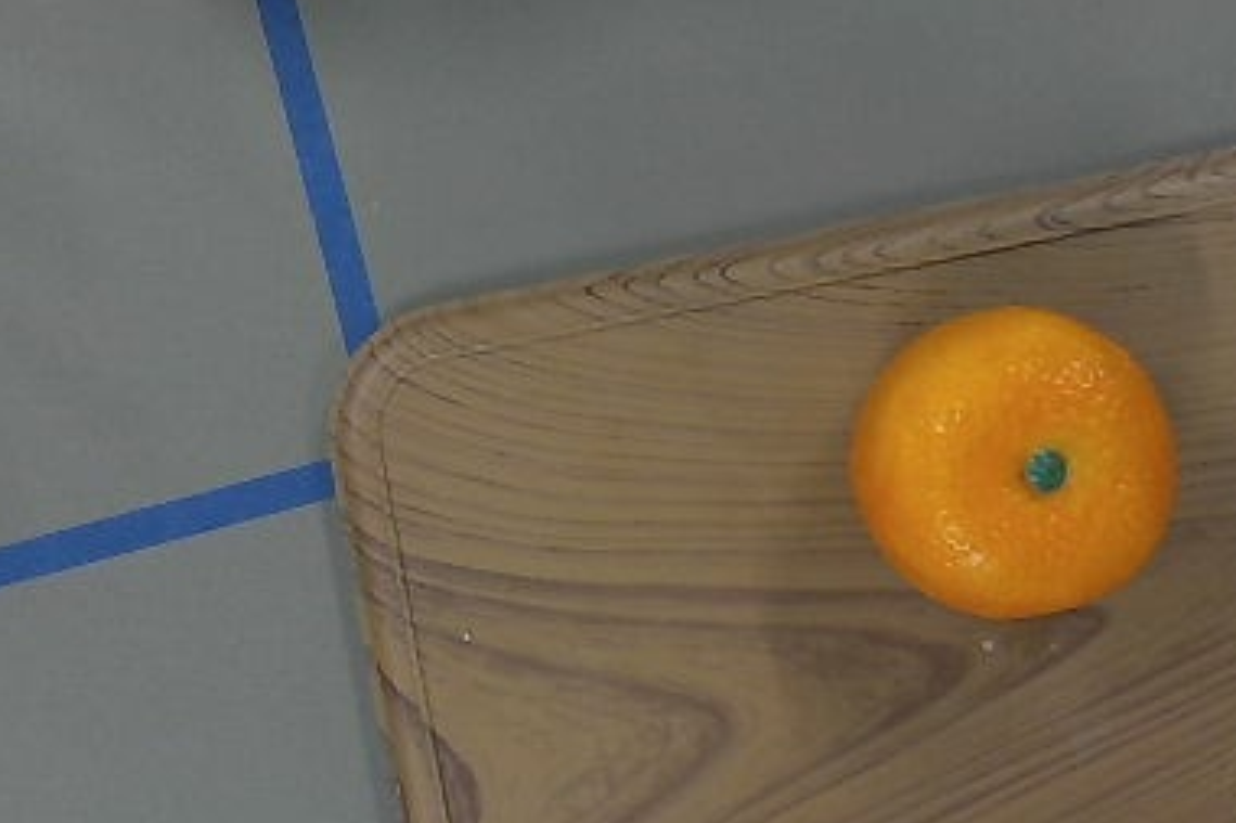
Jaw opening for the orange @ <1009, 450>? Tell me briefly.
The orange @ <1009, 450> measures 2.8 in across.
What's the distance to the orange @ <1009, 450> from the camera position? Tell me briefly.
The depth of the orange @ <1009, 450> is 12.9 in.
